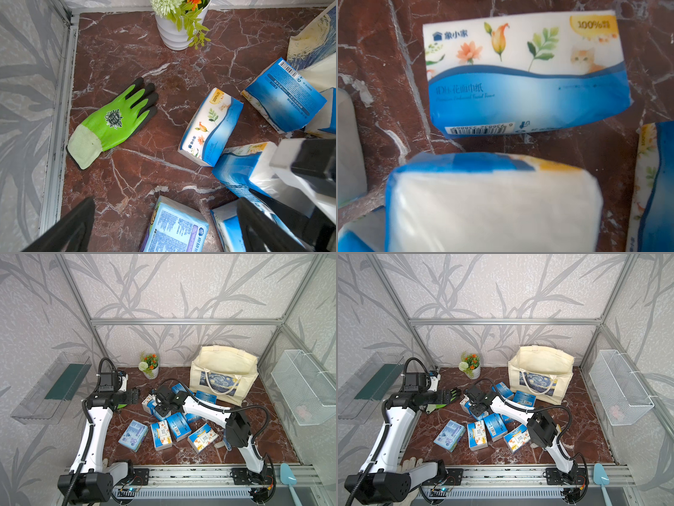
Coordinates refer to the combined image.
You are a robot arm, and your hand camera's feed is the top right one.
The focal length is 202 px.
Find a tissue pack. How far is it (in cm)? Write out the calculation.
Position in the image: (491, 224)
Endpoints: (385, 228), (598, 228)
Apparent size = 598 − 385 = 213 px
Real size ≈ 6.2 cm
Distance = focal length × real size / apparent size = 202 × 6.2 / 213 = 5.9 cm
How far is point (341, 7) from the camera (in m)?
0.23
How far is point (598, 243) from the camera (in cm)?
20.2
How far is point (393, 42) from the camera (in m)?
0.23
